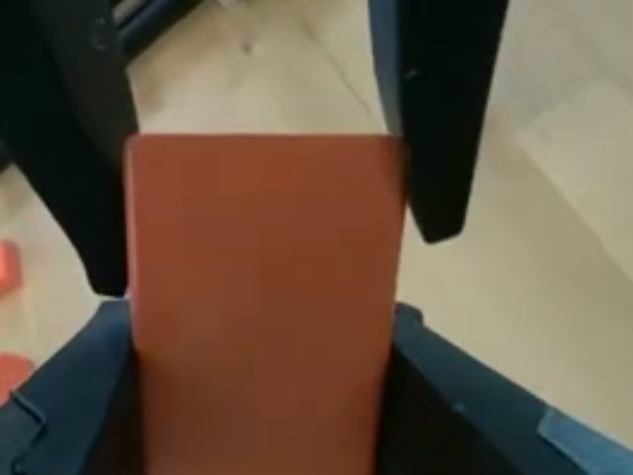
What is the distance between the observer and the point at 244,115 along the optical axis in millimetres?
446

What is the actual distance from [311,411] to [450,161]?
0.04 metres

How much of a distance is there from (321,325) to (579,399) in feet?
0.82

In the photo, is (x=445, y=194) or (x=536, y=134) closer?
(x=445, y=194)

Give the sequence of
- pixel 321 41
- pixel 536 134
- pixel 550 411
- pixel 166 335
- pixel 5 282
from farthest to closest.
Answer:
pixel 5 282 → pixel 321 41 → pixel 536 134 → pixel 166 335 → pixel 550 411

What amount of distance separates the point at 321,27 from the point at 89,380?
390mm

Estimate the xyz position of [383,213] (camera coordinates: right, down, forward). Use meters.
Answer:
(0.008, -0.003, 0.096)

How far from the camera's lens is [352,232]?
0.10 meters

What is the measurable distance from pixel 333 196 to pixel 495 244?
27.4 cm

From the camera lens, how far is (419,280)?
14.47 inches

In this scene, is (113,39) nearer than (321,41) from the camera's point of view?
Yes

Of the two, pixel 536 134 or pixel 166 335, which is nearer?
pixel 166 335

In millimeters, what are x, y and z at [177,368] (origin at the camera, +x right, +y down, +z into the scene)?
(-18, 17, 101)

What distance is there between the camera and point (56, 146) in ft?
0.29

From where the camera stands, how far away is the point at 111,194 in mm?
92

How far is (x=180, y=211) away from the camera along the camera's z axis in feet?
0.31

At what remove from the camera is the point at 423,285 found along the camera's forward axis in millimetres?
366

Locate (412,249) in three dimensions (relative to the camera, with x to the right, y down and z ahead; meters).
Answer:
(0.043, 0.005, 0.374)

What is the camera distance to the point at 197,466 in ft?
0.35

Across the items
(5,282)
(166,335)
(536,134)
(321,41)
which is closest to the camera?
(166,335)

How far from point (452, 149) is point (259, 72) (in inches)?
14.74

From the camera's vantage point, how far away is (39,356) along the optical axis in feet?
1.50

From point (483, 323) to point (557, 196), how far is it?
63mm
